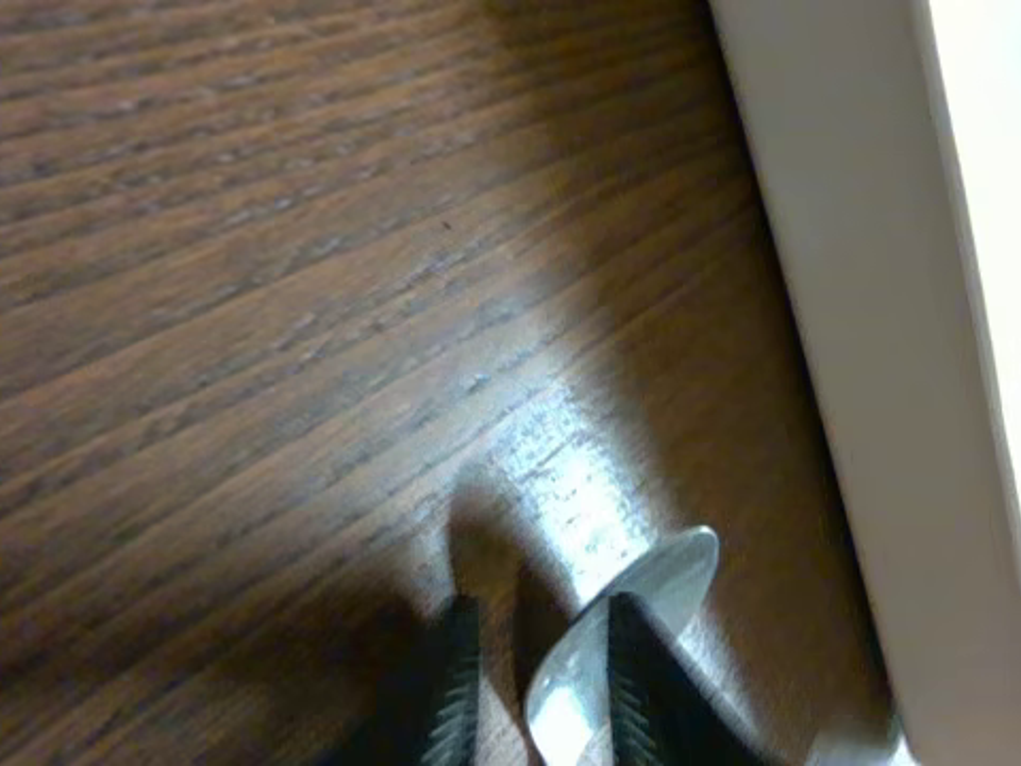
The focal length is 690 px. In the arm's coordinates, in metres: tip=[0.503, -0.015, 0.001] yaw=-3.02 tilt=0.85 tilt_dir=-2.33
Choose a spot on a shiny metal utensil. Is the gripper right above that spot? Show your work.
Shiny metal utensil: pixel (558, 724)
Spot straight below the gripper: (489, 609)
Error right in the image ≈ 0.012 m
Error up in the image ≈ -0.020 m
Image right, in the arm's axes = (cos(yaw), sin(yaw)) = (cos(-3.02), sin(-3.02)) = (-0.993, -0.121)
Image up, in the arm's axes = (-sin(yaw), cos(yaw)) = (0.121, -0.993)
Move = error right * image right + error up * image up = 0.012 * (-0.993, -0.121) + (-0.020) * (0.121, -0.993) = (-0.014, 0.018) m
Target = tip + move = (0.503, -0.015) + (-0.014, 0.018) = (0.489, 0.003) m
Length of the move = sqrt((-0.014)^2 + 0.018^2) = 0.023 m
Lined up (within 0.02 m)? 0.023 >= 0.02, so no
